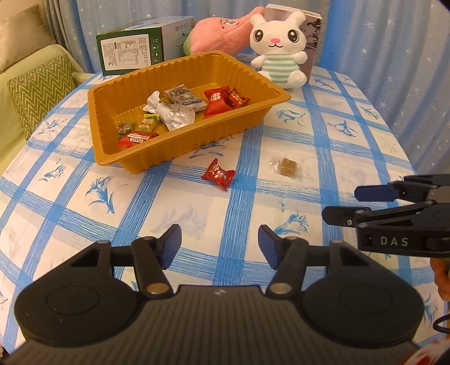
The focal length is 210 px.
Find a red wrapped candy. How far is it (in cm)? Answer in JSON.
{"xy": [219, 174], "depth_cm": 24.9}
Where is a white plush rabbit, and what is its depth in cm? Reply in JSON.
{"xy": [278, 47], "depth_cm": 35.9}
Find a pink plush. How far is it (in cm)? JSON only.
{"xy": [222, 31], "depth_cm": 43.7}
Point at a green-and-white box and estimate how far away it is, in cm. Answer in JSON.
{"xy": [140, 45], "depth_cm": 41.0}
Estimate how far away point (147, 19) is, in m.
0.524
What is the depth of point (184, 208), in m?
0.239
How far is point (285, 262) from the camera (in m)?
0.075
